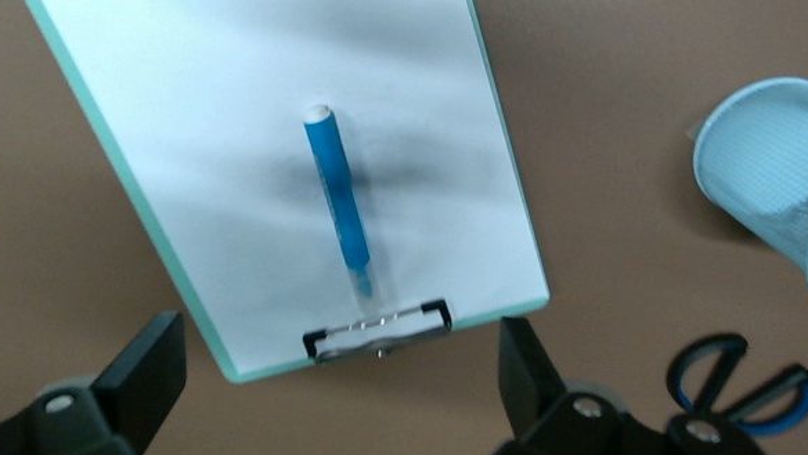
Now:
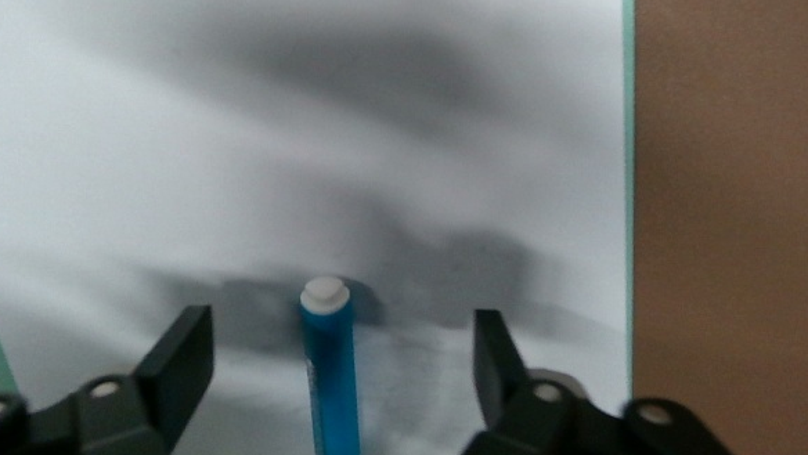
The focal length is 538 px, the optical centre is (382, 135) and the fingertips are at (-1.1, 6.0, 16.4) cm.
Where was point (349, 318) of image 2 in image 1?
[334, 124]
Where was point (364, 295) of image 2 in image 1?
[340, 113]
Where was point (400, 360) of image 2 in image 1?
[371, 151]
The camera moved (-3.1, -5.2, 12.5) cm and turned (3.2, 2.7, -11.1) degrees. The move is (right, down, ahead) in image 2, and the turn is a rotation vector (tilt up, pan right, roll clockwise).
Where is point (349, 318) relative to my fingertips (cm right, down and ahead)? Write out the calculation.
In image 1: (334, 124)
Lens distortion: small
With the camera's turn undone = (334, 124) rotated by (-3.2, -2.7, 11.1) degrees = (309, 142)
Shift in y = 142 - 318 = -176 px
Pixels from centre = 142 - 135 = 7 px
Depth = (focal length * move down - pixels from centre * move ahead) / shift = (538 * (-5.2) - 7 * 12.5) / (-176) = (-2797.6 - 87.5) / (-176) = -2885.1 / (-176) = 16.4 cm
Right of the camera = (x - centre x) * depth / focal length = (349 - 382) * 16.4 / 538 = -1.0 cm
Down from the camera = (y - centre y) * depth / focal length = (318 - 135) * 16.4 / 538 = 5.6 cm
Offset = (right, down, depth) - fingertips = (-1.0, 5.6, 16.4) - (-1.1, 6.0, 16.4) = (0.1, -0.4, 0.0) cm
Between the fingers? yes
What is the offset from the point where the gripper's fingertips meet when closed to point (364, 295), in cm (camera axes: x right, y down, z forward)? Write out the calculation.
In image 1: (340, 113)
Lens distortion: small
With the camera's turn undone = (340, 113) rotated by (-3.2, -2.7, 11.1) degrees = (317, 133)
Shift in y = 133 - 295 = -162 px
Pixels from centre = 133 - 135 = -2 px
Depth = (focal length * move down - pixels from centre * move ahead) / shift = (538 * (-5.2) - (-2) * 12.5) / (-162) = (-2797.6 - (-25)) / (-162) = -2772.6 / (-162) = 17.1 cm
Right of the camera = (x - centre x) * depth / focal length = (364 - 382) * 17.1 / 538 = -0.6 cm
Down from the camera = (y - centre y) * depth / focal length = (295 - 135) * 17.1 / 538 = 5.1 cm
Offset = (right, down, depth) - fingertips = (-0.6, 5.1, 17.1) - (-1.1, 6.0, 16.4) = (0.5, -0.9, 0.7) cm
Between the fingers? maybe
